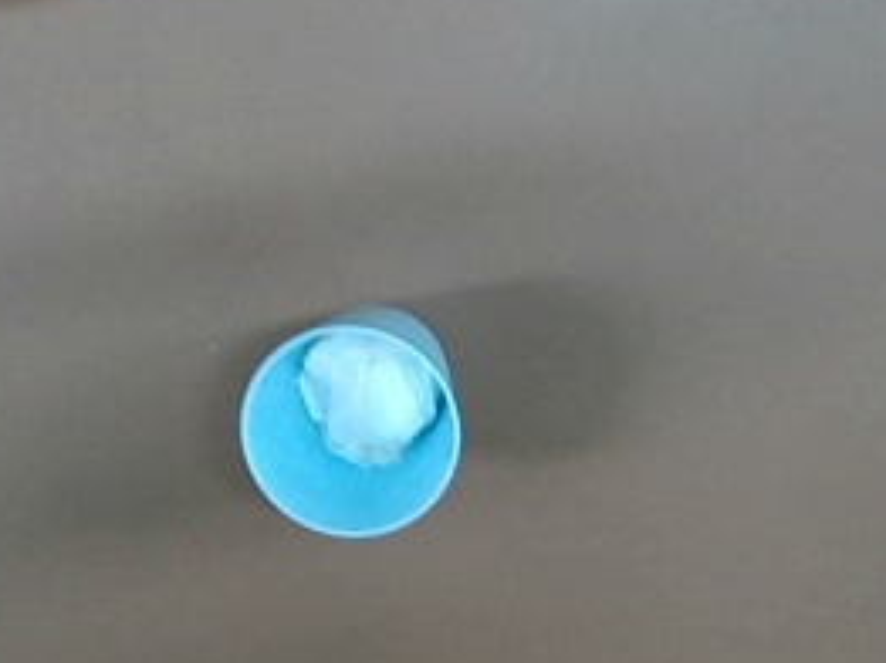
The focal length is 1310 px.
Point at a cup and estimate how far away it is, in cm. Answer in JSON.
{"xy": [339, 495], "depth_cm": 50.3}
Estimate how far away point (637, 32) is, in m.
0.495
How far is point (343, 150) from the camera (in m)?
0.515
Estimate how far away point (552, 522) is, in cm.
54.2
